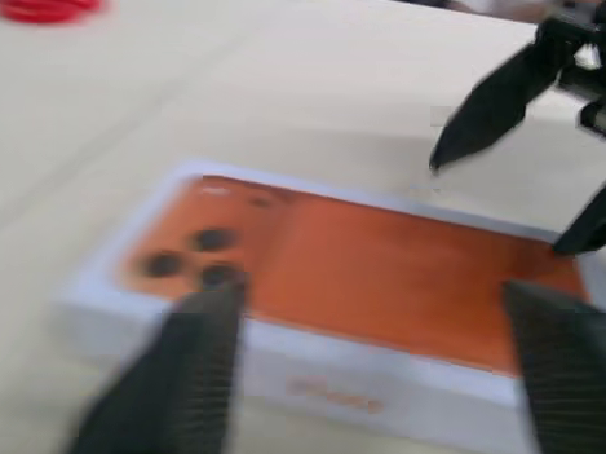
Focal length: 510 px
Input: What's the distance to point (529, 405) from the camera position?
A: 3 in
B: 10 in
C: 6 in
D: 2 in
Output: A
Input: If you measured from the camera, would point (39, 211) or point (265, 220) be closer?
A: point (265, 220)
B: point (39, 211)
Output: A
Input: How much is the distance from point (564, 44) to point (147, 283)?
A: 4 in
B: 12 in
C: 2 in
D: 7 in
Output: D
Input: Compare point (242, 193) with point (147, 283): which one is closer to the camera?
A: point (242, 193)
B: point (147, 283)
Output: B
